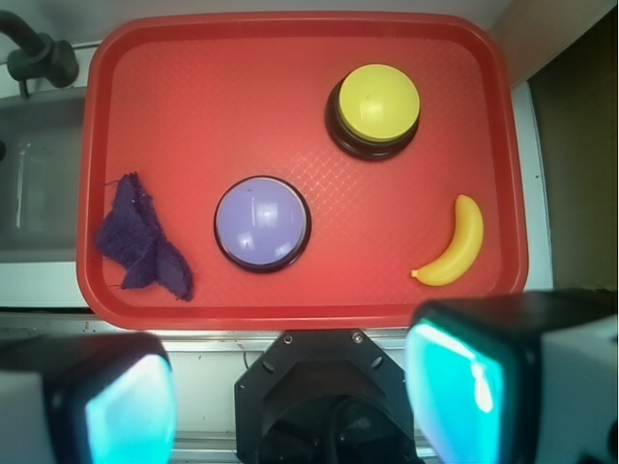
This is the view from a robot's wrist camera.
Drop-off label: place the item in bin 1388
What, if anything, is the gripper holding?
nothing
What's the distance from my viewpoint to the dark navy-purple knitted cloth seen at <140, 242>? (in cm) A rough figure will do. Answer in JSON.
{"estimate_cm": 27}
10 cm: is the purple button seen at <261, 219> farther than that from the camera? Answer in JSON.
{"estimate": true}
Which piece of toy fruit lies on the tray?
a banana
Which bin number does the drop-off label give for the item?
1388
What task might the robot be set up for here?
picking or pressing tabletop objects
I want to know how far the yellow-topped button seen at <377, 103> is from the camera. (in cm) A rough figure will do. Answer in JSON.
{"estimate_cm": 27}
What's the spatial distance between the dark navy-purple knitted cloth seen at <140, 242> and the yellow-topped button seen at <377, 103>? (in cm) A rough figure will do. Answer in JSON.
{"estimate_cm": 24}
